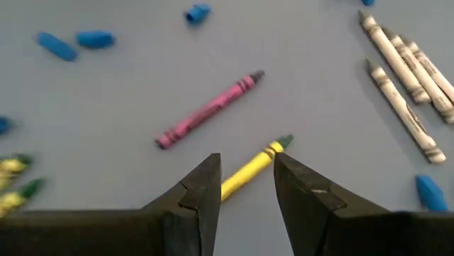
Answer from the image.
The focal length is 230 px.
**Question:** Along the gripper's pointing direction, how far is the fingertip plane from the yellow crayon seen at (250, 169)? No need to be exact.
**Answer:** I'd say 4 cm.

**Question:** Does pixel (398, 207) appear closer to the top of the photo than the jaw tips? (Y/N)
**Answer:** N.

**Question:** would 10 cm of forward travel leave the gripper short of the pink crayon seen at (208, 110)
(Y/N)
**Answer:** N

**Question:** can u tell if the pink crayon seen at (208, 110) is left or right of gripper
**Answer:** That's left.

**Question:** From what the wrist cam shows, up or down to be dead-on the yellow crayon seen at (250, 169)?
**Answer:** Direction: down.

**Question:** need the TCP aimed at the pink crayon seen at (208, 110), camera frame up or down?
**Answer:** Shift up, then it points at the pink crayon seen at (208, 110).

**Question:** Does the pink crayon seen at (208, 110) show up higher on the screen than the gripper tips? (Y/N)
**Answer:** Y.

